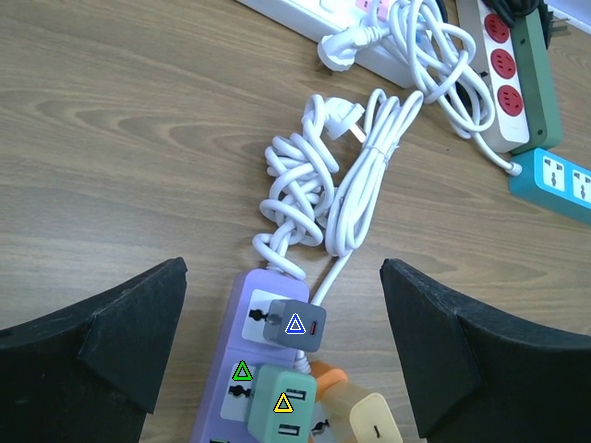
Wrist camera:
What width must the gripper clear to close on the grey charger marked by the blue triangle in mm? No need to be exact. 38
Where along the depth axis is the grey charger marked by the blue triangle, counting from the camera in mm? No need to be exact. 221
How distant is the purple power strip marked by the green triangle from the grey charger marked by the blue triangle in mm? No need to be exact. 49
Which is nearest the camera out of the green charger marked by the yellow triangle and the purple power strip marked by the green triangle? green charger
